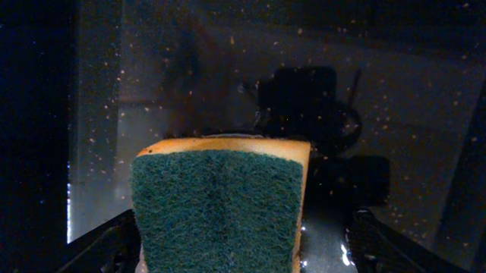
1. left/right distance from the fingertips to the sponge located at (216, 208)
8mm left
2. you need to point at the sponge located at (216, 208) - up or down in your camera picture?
Up
